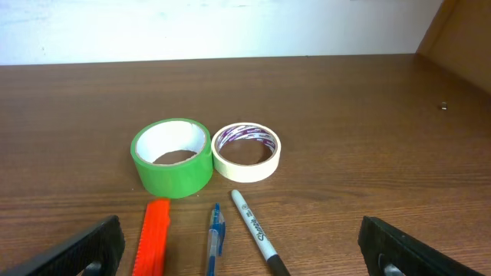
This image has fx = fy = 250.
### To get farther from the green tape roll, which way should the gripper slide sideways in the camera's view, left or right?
Right

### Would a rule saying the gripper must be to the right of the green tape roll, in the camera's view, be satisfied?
Yes

